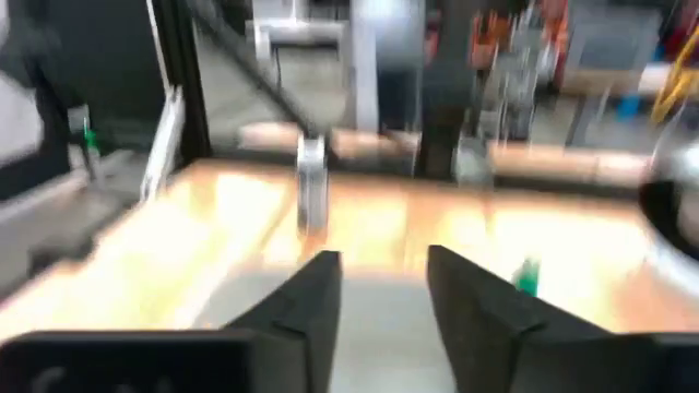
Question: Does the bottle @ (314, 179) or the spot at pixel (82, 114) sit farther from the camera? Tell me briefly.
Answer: I'd go with the spot at pixel (82, 114).

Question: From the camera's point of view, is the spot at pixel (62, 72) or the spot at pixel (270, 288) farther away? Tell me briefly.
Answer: It's the spot at pixel (62, 72).

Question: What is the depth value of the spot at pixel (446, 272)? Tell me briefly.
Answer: 8.9 cm.

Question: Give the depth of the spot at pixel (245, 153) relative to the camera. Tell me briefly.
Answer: 54.3 cm, roughly.

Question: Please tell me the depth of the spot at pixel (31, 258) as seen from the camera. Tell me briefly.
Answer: 34.3 cm or so.

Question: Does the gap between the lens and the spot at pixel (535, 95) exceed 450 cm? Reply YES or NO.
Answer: NO.

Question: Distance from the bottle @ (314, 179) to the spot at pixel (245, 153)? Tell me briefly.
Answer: 22.0 cm or so.

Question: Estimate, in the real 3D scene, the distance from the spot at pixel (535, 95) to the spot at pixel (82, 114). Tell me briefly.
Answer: Approximately 192.6 cm.

